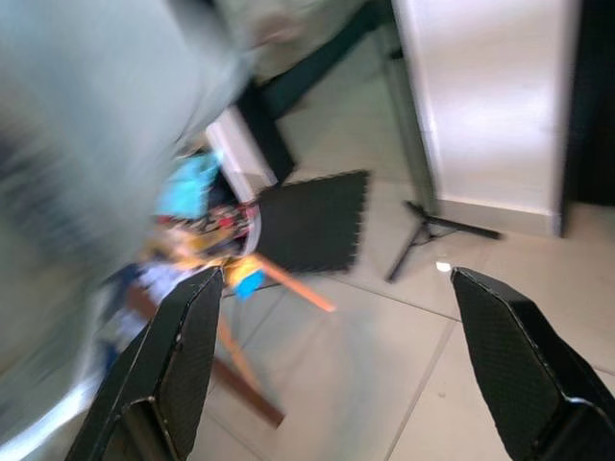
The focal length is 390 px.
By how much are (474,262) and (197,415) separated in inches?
41.65

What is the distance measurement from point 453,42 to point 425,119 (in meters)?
0.195

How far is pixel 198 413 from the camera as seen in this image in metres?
0.084

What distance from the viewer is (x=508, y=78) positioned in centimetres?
80.2

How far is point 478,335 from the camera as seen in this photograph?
0.311ft

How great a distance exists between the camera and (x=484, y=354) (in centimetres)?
9.0

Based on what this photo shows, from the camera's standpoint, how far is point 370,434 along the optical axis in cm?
86.2

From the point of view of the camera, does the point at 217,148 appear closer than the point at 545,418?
No

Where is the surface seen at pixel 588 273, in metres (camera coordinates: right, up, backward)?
(0.650, -0.120, -0.893)

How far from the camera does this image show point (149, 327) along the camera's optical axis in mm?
84

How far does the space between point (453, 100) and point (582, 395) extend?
36.79 inches

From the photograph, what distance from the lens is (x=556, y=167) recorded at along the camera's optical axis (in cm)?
85.1

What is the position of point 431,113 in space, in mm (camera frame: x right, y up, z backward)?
(304, 265, -951)

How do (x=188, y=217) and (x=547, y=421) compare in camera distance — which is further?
(x=188, y=217)

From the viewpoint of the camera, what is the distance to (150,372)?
0.233ft

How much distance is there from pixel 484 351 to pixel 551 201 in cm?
98.4

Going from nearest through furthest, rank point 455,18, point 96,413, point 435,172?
point 96,413
point 455,18
point 435,172

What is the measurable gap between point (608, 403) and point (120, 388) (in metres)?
0.083

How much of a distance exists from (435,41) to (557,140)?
334mm

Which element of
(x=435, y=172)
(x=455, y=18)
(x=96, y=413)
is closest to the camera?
(x=96, y=413)

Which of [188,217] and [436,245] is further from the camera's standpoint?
[436,245]

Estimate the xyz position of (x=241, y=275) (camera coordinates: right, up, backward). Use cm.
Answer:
(-14.6, -11.7, -85.6)

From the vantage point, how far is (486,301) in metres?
0.093
